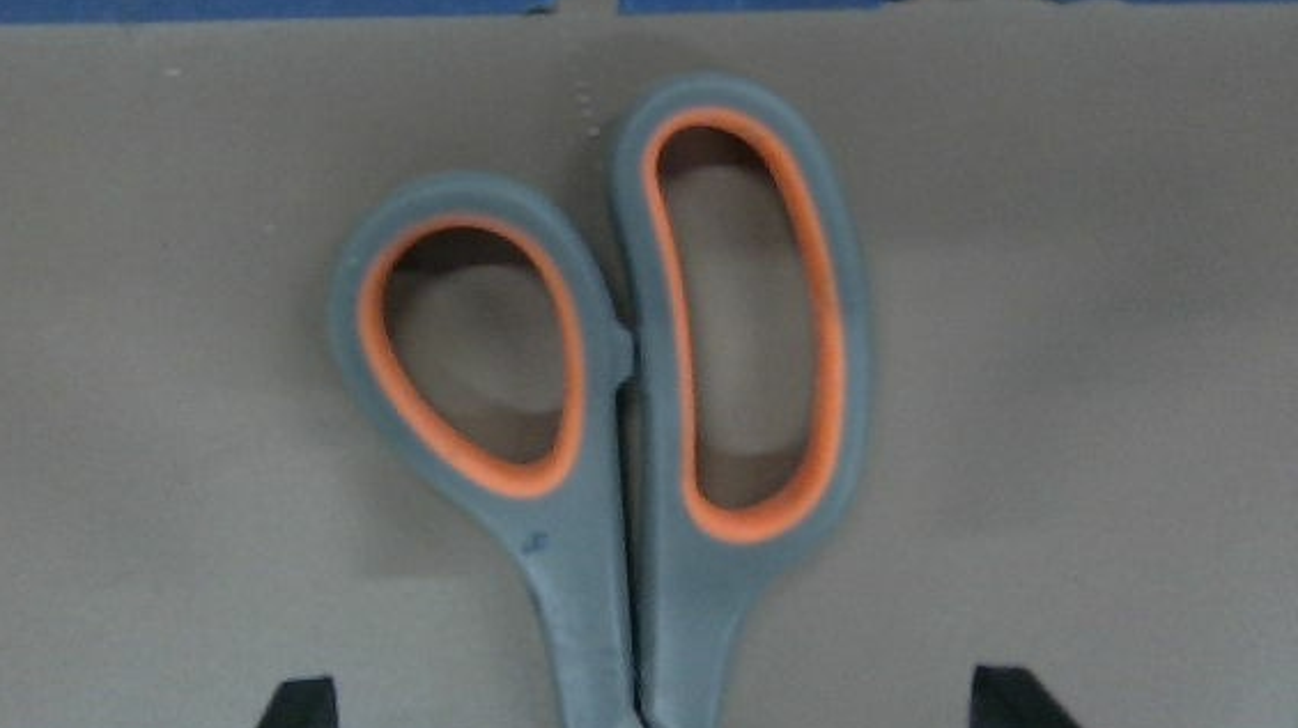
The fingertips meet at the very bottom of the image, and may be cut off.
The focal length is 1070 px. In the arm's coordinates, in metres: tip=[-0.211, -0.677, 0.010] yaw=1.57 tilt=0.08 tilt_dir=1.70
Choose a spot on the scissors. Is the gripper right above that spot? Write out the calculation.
Scissors: at (637, 648)
Where the gripper would land: (643, 692)
Gap right in the picture ≈ -0.001 m
Gap up in the picture ≈ 0.006 m
Picture right, in the arm's axes = (cos(yaw), sin(yaw)) = (cos(1.57), sin(1.57)) = (0.001, 1.000)
Picture up, in the arm's axes = (-sin(yaw), cos(yaw)) = (-1.000, 0.001)
Move = gap right · picture right + gap up · picture up = -0.001 · (0.001, 1.000) + 0.006 · (-1.000, 0.001) = (-0.006, -0.001) m
Goal = tip + move = (-0.211, -0.677) + (-0.006, -0.001) = (-0.217, -0.678) m
Length of the move = √((-0.006)² + (-0.001)²) = 0.006 m
Lined up (within 0.02 m)? 0.006 < 0.02, so yes
